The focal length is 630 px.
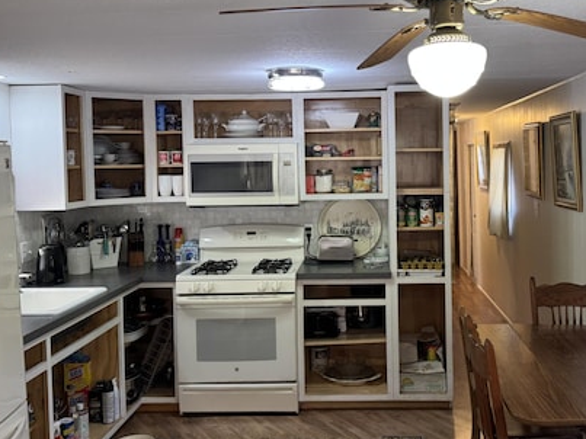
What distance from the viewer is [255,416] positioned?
417cm

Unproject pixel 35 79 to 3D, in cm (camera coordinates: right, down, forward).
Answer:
(-147, -81, 375)

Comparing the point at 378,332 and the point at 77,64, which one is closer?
the point at 77,64

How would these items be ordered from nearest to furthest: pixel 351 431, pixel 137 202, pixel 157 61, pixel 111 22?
1. pixel 111 22
2. pixel 157 61
3. pixel 351 431
4. pixel 137 202

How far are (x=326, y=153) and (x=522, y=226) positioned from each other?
211 centimetres

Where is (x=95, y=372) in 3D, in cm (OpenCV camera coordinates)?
(-119, 93, 403)

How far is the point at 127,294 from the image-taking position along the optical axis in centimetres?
416

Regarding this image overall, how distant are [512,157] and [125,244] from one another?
3.53m

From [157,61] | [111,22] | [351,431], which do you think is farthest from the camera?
[351,431]

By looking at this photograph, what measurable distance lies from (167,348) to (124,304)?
0.45 m

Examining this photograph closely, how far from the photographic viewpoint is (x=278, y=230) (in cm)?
466

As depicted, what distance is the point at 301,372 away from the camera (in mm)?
4162

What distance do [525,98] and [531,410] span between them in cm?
374

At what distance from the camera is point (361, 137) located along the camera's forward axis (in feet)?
14.8

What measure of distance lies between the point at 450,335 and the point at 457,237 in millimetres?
5512

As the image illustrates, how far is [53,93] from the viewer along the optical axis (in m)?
4.01

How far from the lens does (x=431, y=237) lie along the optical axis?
4392mm

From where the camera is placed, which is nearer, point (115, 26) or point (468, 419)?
point (115, 26)

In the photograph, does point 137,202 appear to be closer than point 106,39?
No

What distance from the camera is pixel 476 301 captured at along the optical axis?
23.3 ft

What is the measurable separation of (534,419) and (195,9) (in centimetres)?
171

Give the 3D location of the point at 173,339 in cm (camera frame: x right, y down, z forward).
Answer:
(-80, 81, 442)

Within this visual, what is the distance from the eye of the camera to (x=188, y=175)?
4405 mm
